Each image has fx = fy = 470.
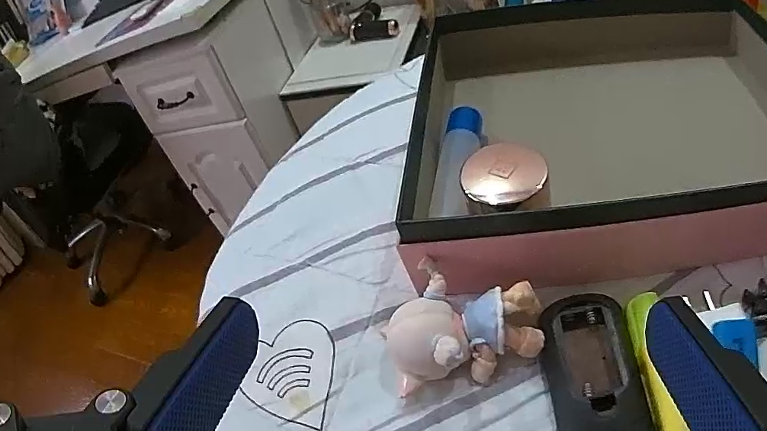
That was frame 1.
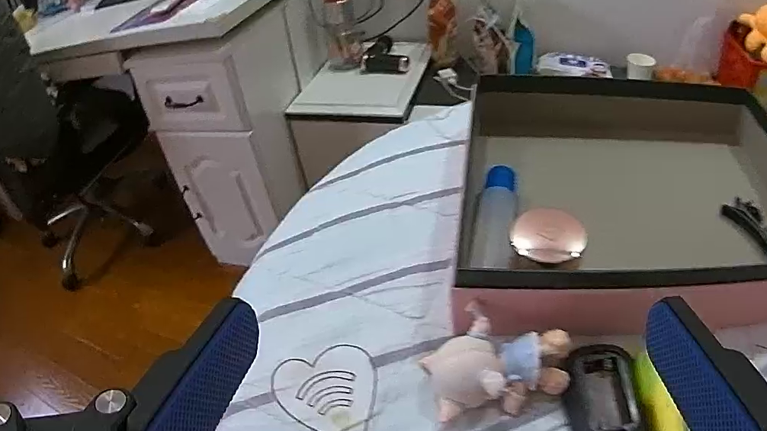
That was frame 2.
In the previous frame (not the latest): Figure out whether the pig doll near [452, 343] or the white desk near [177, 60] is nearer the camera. pig doll
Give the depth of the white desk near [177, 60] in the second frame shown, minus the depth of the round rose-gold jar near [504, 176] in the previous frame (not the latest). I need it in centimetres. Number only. 60.9
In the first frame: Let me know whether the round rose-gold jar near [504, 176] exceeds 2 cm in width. yep
